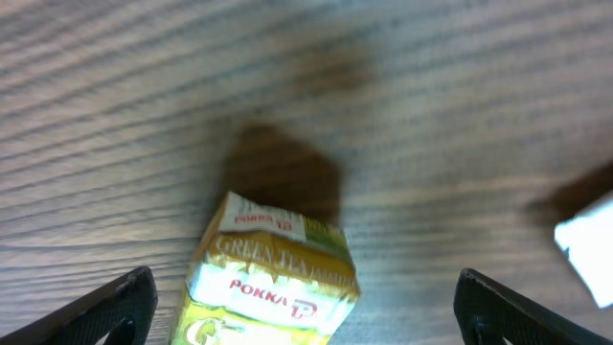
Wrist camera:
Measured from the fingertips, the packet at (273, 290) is 0.4 inches away.
